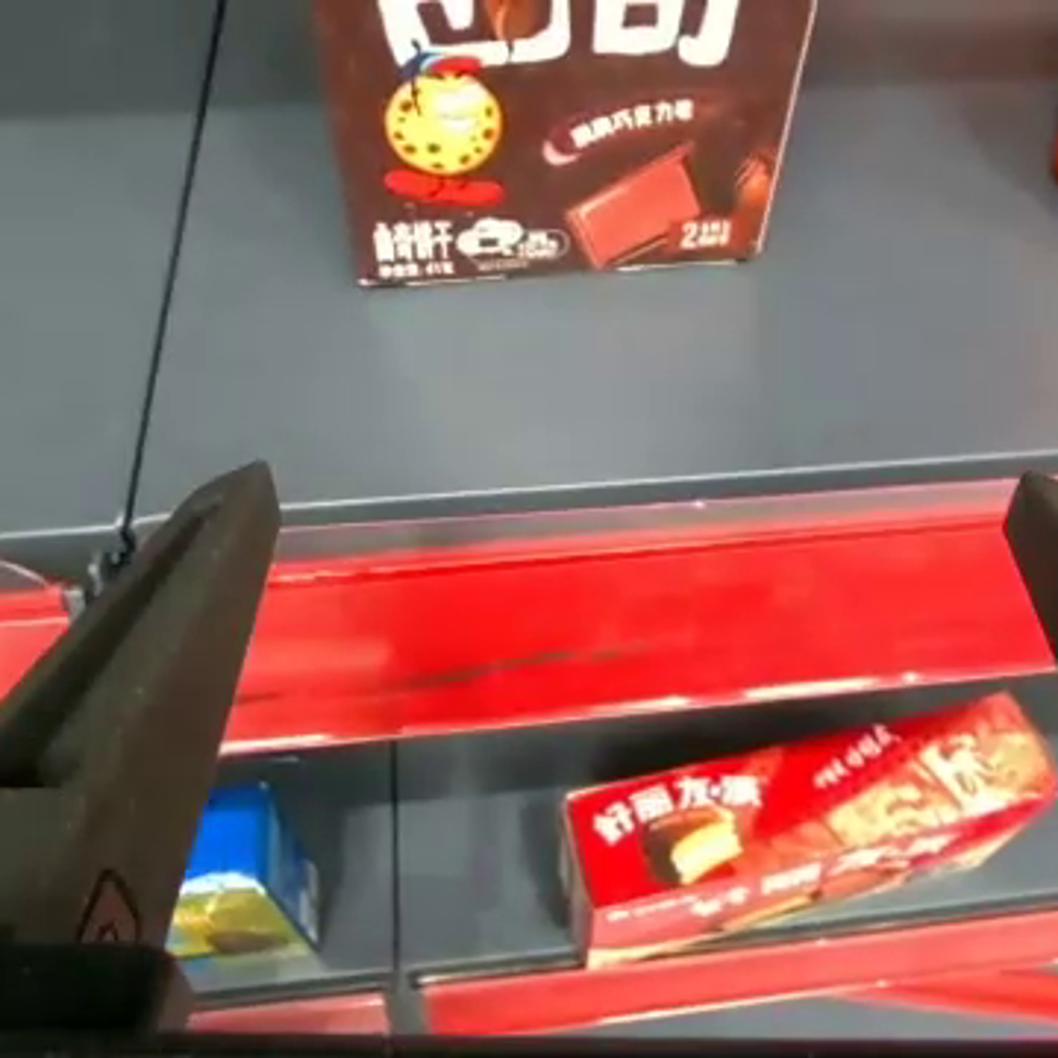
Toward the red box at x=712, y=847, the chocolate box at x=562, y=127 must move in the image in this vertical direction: down.
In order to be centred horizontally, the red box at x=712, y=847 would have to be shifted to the left.
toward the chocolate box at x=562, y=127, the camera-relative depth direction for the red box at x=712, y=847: closer
